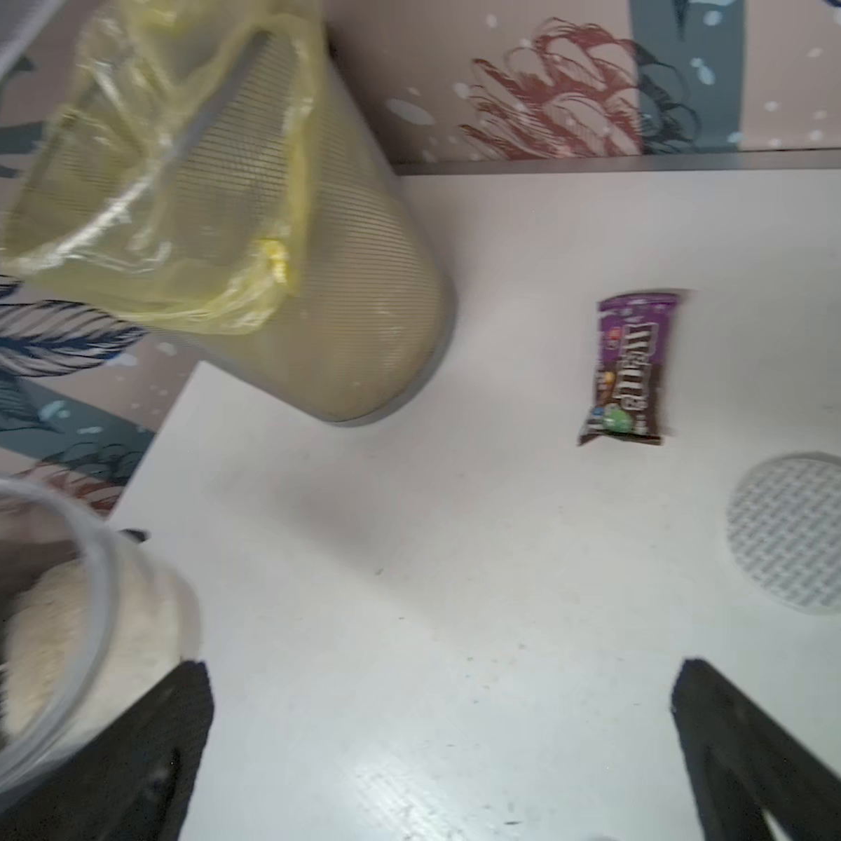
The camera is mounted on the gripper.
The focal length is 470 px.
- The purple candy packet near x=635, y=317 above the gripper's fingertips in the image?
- Yes.
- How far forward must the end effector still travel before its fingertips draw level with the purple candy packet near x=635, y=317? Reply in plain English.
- Around 30.7 cm forward.
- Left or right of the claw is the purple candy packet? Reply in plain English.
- Right for the purple candy packet.
